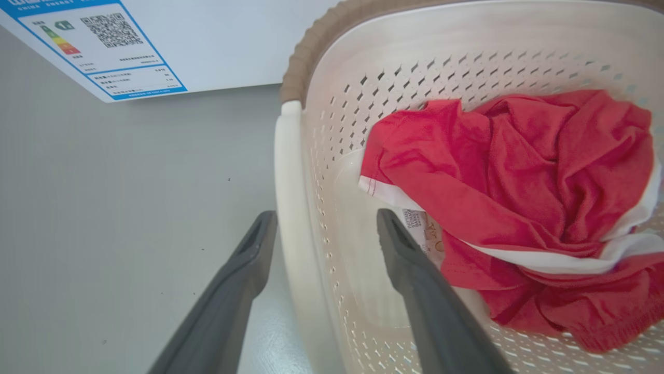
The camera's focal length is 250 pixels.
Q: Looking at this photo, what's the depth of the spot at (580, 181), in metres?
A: 0.176 metres.
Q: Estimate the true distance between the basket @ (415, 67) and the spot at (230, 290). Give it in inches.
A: 7.4 inches.
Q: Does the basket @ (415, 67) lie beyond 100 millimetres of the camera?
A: Yes.
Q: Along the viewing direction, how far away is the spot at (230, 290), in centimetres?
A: 7.1 centimetres.
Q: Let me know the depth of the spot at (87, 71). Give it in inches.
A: 7.9 inches.
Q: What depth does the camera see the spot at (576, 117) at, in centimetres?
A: 18.5 centimetres.
